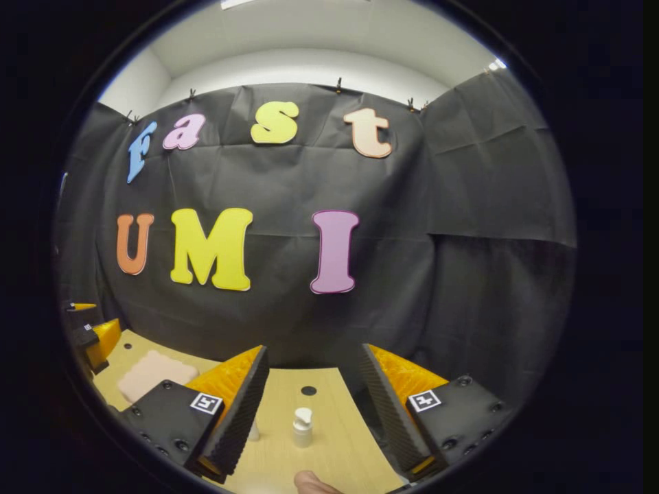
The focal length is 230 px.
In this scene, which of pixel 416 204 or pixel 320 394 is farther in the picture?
pixel 416 204

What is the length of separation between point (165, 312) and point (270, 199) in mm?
651

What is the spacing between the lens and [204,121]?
751 millimetres

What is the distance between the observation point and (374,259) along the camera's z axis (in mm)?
842

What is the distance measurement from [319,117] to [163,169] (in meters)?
0.703

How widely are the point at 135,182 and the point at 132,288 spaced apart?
1.694 ft

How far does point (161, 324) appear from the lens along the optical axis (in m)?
0.677

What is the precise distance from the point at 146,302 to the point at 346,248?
0.852 m

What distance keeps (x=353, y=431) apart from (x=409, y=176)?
3.561 ft

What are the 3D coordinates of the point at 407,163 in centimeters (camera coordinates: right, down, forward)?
(34.0, -41.4, 88.0)

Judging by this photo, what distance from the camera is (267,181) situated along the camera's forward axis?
77.5 centimetres

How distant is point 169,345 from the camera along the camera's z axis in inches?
26.77

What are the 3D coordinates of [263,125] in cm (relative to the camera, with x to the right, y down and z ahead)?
(-25.3, -57.3, 77.0)

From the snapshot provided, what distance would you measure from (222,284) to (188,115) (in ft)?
2.947

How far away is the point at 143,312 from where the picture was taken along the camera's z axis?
666 mm

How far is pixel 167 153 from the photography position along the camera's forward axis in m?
0.701

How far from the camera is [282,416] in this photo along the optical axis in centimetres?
47.9

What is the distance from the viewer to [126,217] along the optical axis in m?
0.641

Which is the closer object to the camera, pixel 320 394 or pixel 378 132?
pixel 320 394

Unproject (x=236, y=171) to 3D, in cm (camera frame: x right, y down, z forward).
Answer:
(-34.3, -33.4, 76.6)
